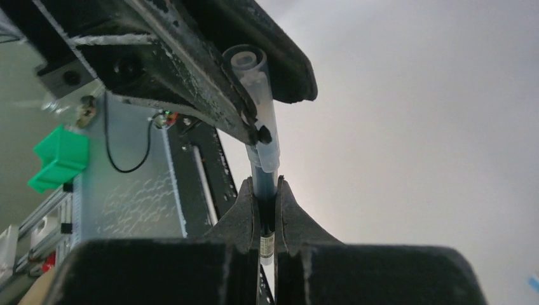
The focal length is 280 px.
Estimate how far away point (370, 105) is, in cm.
36.9
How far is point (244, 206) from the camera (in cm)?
10.0
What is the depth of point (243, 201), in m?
0.107
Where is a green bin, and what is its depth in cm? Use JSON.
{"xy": [62, 150], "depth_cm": 71.3}
